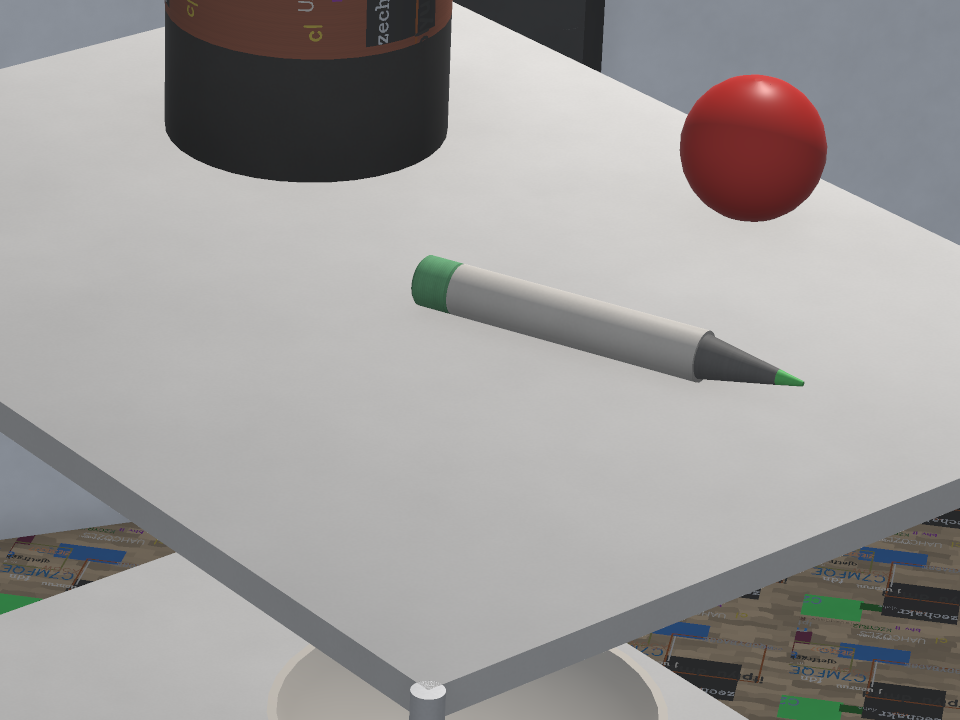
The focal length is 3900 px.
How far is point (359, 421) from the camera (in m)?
1.036
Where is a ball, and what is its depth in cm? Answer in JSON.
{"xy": [753, 148], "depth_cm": 113.3}
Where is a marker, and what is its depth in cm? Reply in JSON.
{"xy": [587, 324], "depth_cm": 106.9}
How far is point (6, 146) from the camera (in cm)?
118.9
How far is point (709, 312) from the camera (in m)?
1.104
